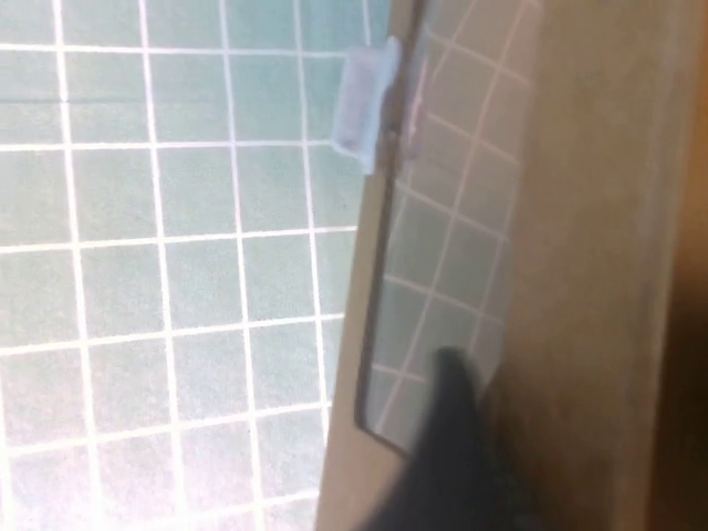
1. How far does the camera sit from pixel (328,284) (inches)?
approximately 14.3 inches
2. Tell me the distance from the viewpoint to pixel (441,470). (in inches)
approximately 3.0 inches
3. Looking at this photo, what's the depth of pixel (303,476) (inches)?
approximately 14.0 inches
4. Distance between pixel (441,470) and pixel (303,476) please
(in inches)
approximately 11.6 inches
